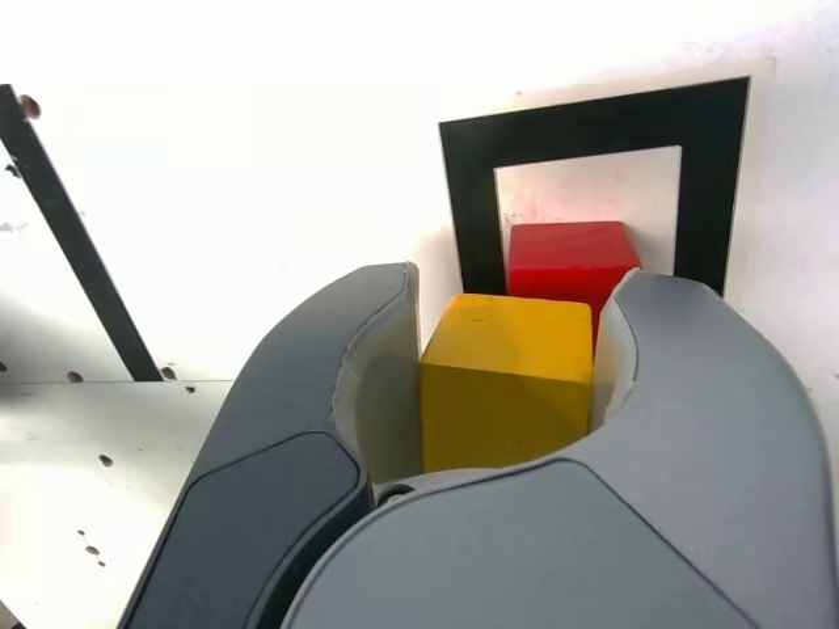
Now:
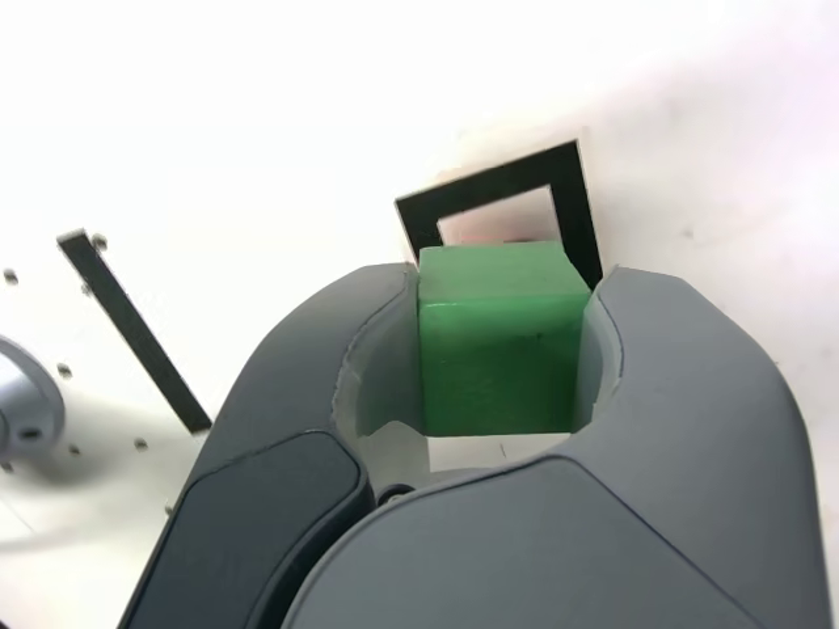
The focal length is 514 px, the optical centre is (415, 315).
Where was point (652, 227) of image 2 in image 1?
[823, 244]
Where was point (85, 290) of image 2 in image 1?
[13, 169]
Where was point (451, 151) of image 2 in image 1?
[541, 60]
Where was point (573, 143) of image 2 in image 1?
[742, 81]
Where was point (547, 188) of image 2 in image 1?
[675, 147]
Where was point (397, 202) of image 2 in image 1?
[442, 125]
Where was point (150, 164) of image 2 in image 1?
out of view
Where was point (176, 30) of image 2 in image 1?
out of view
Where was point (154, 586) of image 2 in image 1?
on the gripper
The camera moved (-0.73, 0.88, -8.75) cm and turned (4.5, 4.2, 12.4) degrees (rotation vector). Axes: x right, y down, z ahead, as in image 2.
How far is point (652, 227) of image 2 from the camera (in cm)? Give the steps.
Match in image 1: (823, 244)
Lens distortion: small
Corrected for the turn = (823, 244) rotated by (-4.5, -4.2, -12.4) degrees = (742, 211)
Disparity in x = 742 − 652 = 90 px
Pixels from centre = 742 − 415 = 327 px
Depth = (focal length × move right − pixels from centre × move ahead) / disparity = (514 × (-0.73) − 327 × (-8.75)) / 90 = (-375.22 − (-2861.25)) / 90 = 2486.03 / 90 = 27.6 cm
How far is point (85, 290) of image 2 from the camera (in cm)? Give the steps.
Match in image 1: (13, 169)
Lens distortion: small
Corrected for the turn = (13, 169) rotated by (-4.5, -4.2, -12.4) degrees = (-65, 301)
Disparity in x = -65 − 85 = -150 px
Pixels from centre = -65 − 415 = -480 px
Depth = (focal length × move right − pixels from centre × move ahead) / disparity = (514 × (-0.73) − (-480) × (-8.75)) / (-150) = (-375.22 − 4200) / (-150) = -4575.22 / (-150) = 30.5 cm
